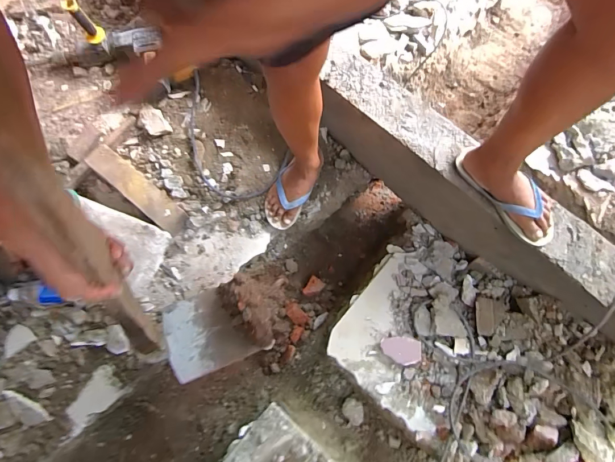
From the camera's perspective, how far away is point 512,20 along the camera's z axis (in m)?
1.491

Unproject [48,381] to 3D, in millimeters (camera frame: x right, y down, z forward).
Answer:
(-647, 376, 865)

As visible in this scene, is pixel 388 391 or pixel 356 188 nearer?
pixel 388 391

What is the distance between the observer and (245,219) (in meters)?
1.000

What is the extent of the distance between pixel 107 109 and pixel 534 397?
4.905 ft

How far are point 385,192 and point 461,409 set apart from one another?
70.6cm

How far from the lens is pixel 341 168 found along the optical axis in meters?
1.072

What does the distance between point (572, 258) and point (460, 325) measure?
295 mm

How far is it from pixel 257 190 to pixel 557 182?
0.897 metres

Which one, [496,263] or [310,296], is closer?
[496,263]

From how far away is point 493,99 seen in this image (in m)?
1.398

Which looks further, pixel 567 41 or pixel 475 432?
pixel 475 432

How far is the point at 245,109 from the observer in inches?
42.42

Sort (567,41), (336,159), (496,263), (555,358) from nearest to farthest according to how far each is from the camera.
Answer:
(567,41) → (555,358) → (496,263) → (336,159)

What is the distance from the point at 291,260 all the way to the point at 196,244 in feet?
0.962

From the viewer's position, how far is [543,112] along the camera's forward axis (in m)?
0.531

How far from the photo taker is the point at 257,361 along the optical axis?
1.060 meters

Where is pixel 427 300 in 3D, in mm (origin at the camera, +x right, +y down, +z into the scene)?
(320, 185, 921)

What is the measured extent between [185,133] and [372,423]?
1.033 m

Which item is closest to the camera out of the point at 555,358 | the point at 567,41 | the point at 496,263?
the point at 567,41

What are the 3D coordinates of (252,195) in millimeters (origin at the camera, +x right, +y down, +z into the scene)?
(-160, -104, 1009)

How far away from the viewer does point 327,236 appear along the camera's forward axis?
1166 mm

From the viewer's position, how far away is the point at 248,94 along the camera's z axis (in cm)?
108.8
